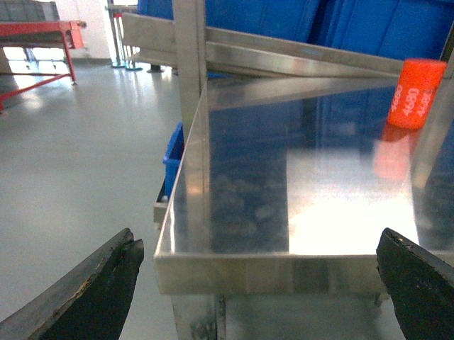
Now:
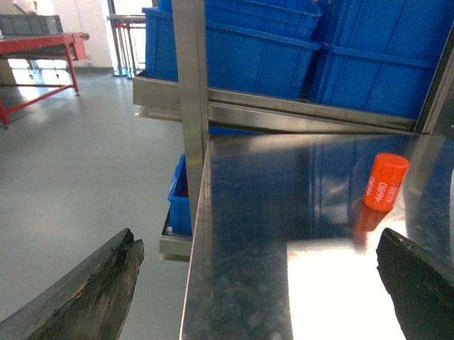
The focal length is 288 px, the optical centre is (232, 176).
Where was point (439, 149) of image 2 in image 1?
out of view
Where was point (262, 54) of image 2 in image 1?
out of view
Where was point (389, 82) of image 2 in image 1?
[406, 22]
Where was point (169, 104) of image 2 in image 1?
[164, 44]
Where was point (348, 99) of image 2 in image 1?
[360, 43]
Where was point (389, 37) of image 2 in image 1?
out of view
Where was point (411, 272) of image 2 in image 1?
on the gripper
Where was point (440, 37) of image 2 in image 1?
out of view
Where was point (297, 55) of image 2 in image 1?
out of view
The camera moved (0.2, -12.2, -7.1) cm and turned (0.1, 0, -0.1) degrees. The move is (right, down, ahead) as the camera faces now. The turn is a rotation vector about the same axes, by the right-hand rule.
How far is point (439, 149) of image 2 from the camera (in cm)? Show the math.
In image 1: out of view, so can't triangulate
Depth ≈ 67.7 cm
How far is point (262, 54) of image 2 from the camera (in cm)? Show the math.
In image 1: out of view, so can't triangulate
Depth ≈ 77.2 cm
